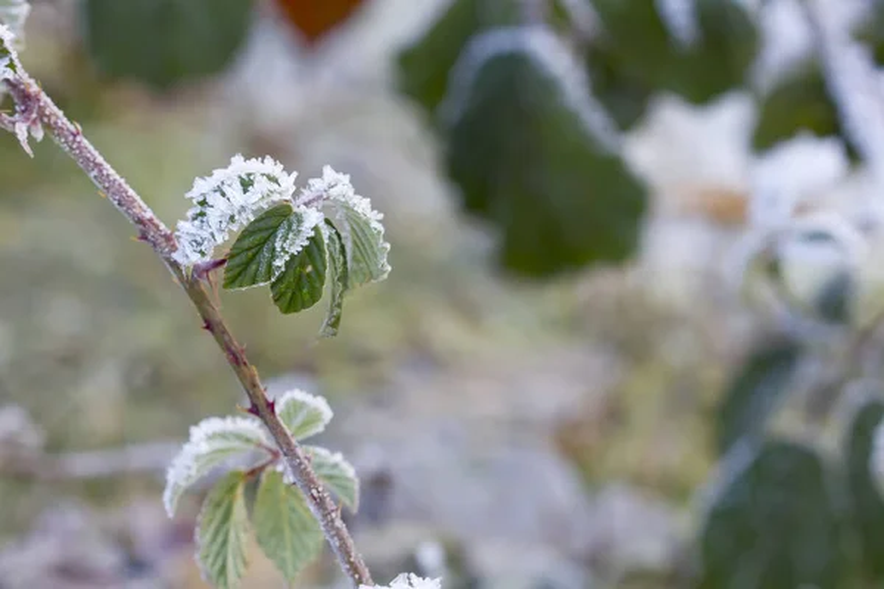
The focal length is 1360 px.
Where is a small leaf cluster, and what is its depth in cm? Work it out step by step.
Pixel: (285, 234)
Opposite edges: (192, 208), (389, 267)
Apparent size = sqrt((389 - 192)**2 + (267 - 208)**2) = 206 px
Real size ~ 4.3 cm
Depth = focal length * real size / apparent size = 1360 * 4.3 / 206 = 28.4 cm
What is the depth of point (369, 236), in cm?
29.1
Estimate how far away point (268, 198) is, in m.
0.282
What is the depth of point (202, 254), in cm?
27.8
